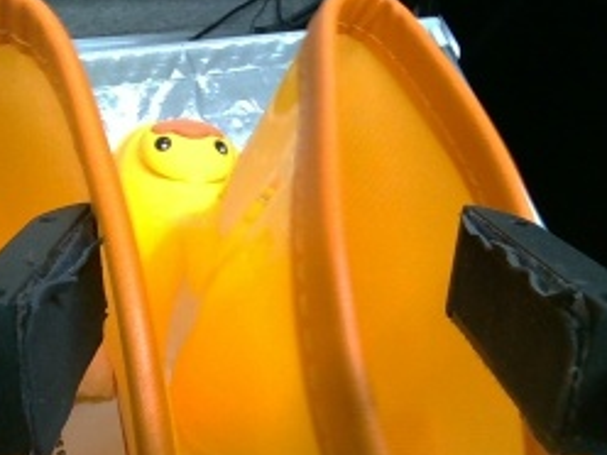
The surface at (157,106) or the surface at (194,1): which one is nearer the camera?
The surface at (157,106).
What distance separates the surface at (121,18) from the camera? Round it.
1.31 m.
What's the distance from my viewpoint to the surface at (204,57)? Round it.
0.35 m.
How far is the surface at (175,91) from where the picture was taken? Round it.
0.34 m.
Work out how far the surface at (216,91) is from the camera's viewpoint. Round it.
0.35 m.
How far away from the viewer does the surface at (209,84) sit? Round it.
0.35 m.
